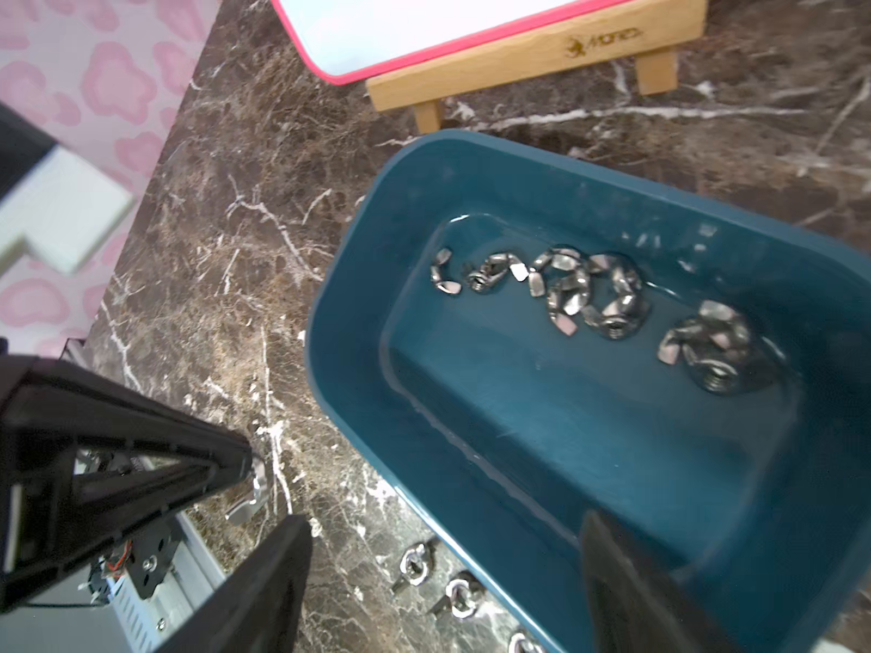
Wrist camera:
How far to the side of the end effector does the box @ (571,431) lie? right 73 millimetres
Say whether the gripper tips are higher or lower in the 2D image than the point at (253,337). lower
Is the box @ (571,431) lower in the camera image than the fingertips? no
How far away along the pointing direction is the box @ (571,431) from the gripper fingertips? 96 millimetres
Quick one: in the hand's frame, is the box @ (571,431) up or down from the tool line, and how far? down 51 millimetres
